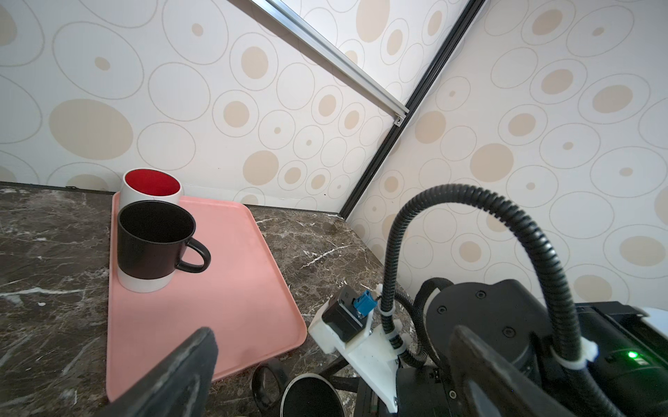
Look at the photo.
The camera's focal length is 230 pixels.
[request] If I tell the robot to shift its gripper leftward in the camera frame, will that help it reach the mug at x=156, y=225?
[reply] Yes.
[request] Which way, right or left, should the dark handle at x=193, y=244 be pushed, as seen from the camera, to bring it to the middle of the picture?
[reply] Right.
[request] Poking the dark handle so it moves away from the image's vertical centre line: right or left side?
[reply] Right.
